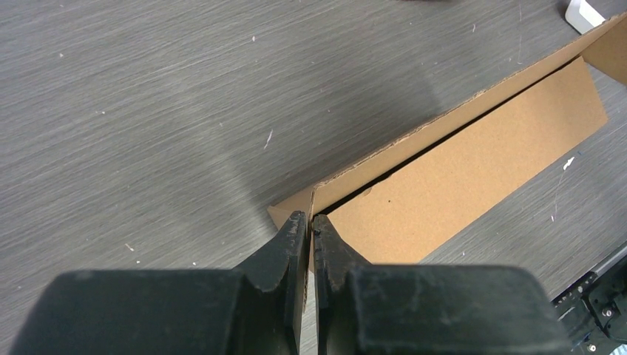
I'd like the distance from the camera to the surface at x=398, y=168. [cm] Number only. 19.9
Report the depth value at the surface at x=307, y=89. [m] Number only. 0.391
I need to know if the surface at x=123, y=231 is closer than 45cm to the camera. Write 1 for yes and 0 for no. 1
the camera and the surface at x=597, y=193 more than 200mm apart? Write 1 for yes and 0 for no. 1
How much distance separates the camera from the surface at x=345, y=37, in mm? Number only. 409
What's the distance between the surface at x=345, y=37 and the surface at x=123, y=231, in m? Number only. 0.346
